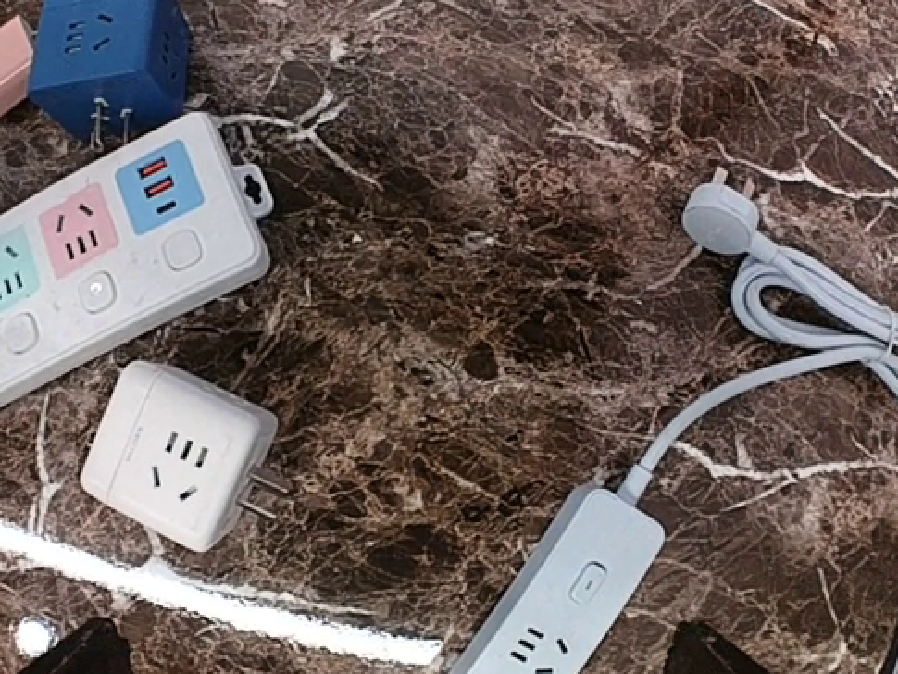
Question: If the gripper swept sideways toward the blue cube socket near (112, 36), which of its sides, left or right, would the gripper reach last, as seen from the camera?
1: right
2: left
Answer: 2: left

Question: Which way, right or left, should a helper shove the blue cube socket, as seen by the camera, so the gap between it and the gripper shrinks?
1: right
2: left
Answer: 1: right

